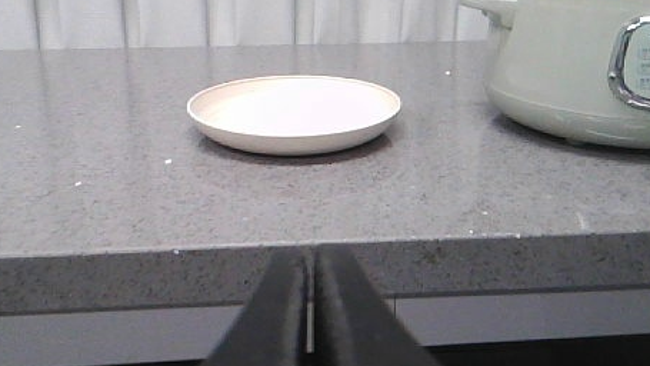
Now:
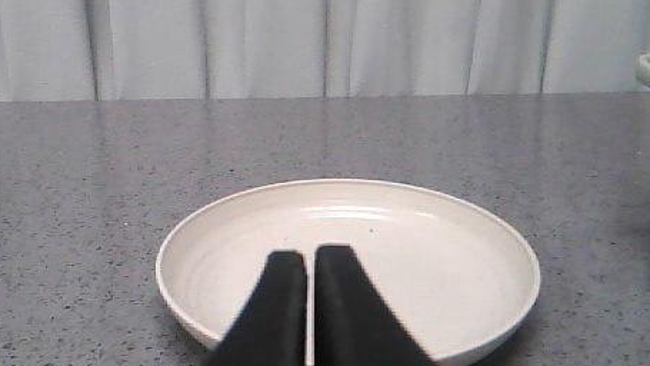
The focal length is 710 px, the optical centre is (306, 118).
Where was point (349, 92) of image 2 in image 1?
[313, 41]
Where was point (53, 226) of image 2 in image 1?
[116, 107]
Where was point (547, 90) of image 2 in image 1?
[458, 40]
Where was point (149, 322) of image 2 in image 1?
[183, 139]
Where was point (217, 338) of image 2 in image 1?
[223, 128]
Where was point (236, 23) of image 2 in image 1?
out of view
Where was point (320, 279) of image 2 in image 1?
on the gripper
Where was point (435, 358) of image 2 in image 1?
[333, 133]
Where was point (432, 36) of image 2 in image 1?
[373, 0]
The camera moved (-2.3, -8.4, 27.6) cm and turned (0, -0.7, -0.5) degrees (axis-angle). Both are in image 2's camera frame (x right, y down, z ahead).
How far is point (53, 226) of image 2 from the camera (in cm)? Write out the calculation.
Same point in image 1: (116, 107)
Lens distortion: small
With the camera's turn undone = (116, 107) rotated by (0, 0.7, 0.5) degrees = (125, 105)
Disparity in y = 105 - 226 = -121 px
Pixels from centre = 105 - 118 = -13 px
Depth = (focal length * move down - pixels from centre * move ahead) / disparity = (710 * (-8.4) - (-13) * 27.6) / (-121) = (-5964 - (-358.8)) / (-121) = -5605.2 / (-121) = 46.3 cm
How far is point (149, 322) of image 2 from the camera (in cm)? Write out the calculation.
Same point in image 1: (183, 139)
Lens distortion: small
With the camera's turn undone = (183, 139) rotated by (0, 0.7, 0.5) degrees = (192, 138)
Disparity in y = 138 - 322 = -184 px
Pixels from centre = 138 - 118 = 20 px
Depth = (focal length * move down - pixels from centre * move ahead) / disparity = (710 * (-8.4) - 20 * 27.6) / (-184) = (-5964 - 552) / (-184) = -6516 / (-184) = 35.4 cm
